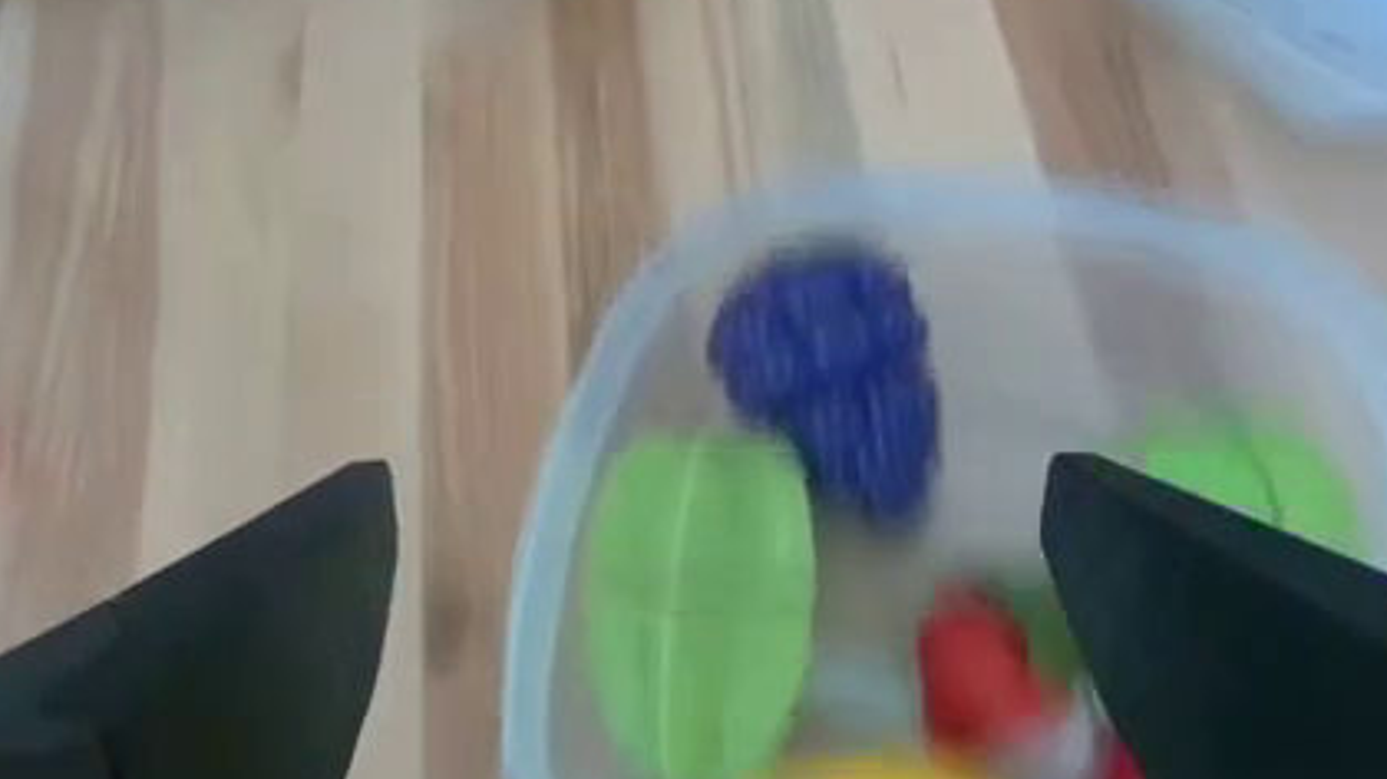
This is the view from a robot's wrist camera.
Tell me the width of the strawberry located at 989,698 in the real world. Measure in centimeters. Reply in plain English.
About 2.3 centimetres, judging by the image.
